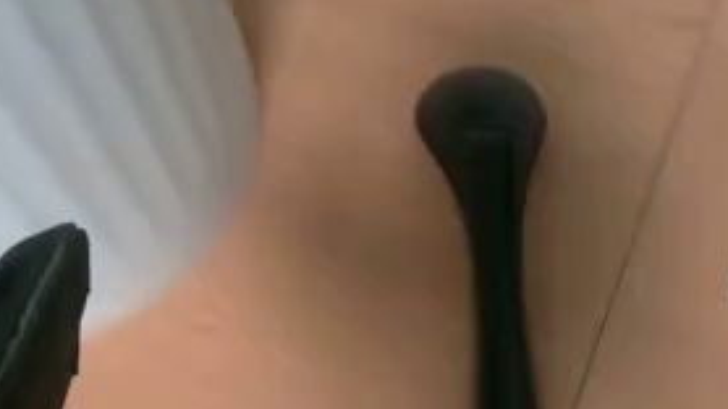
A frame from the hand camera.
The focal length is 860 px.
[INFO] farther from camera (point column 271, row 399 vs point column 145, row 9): point column 271, row 399
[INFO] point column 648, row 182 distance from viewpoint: 33.8 cm
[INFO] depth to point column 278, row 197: 32.7 cm
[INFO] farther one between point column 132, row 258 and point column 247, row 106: point column 247, row 106
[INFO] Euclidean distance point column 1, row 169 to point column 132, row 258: 7.1 cm
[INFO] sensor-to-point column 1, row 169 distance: 20.8 cm
